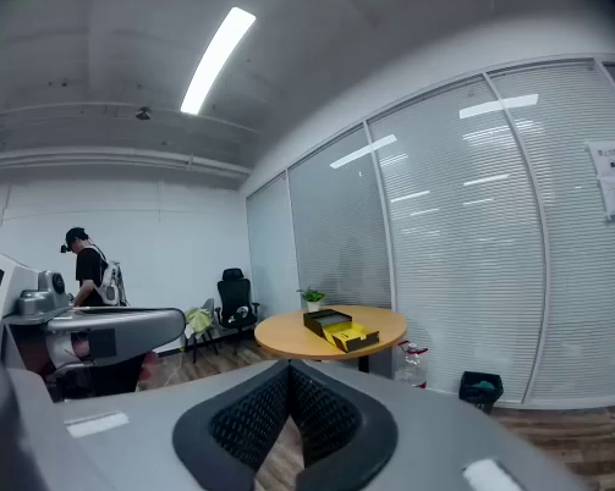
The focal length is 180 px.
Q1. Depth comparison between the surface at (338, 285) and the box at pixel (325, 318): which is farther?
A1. The surface at (338, 285) is the farther one.

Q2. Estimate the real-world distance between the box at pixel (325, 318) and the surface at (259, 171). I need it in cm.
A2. 247.5cm or so.

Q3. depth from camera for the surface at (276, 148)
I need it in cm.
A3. 246.9cm.

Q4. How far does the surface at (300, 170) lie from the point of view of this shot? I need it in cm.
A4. 217.4cm or so.

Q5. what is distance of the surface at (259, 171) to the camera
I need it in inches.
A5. The surface at (259, 171) sits about 108.2in away.

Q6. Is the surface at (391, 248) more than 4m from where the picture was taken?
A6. nope

